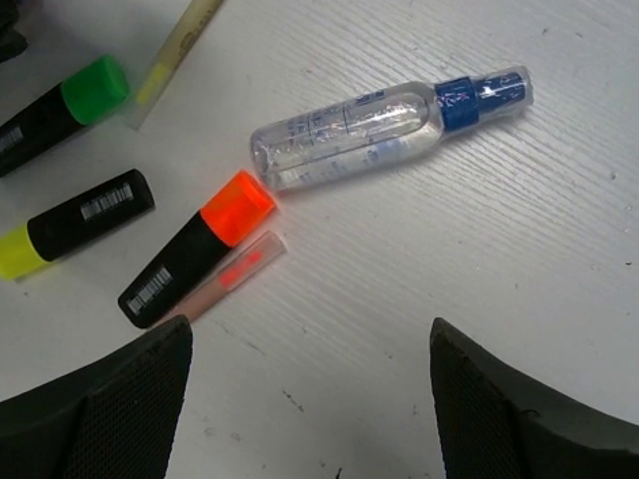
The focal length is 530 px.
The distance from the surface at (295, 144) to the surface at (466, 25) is 10.4 centimetres.
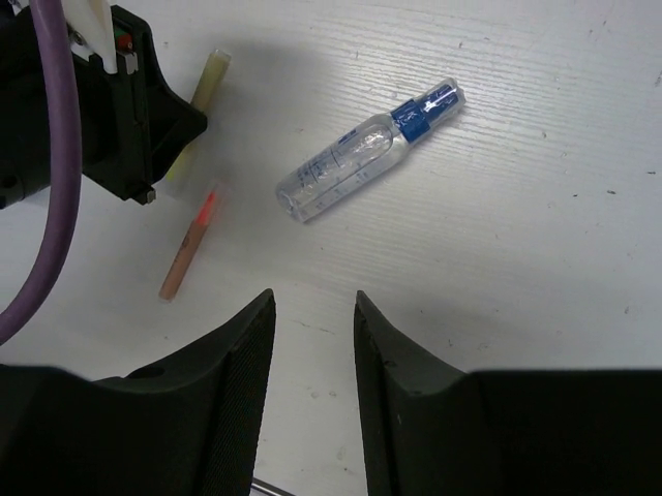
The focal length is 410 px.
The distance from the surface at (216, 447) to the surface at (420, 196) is 22.6 centimetres.
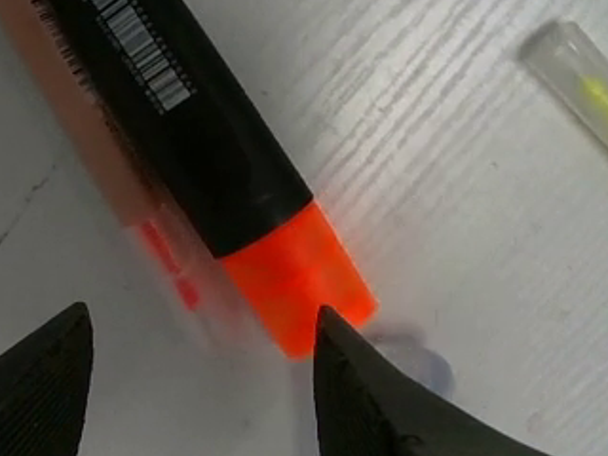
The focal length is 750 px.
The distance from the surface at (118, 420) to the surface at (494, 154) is 11.9 centimetres.
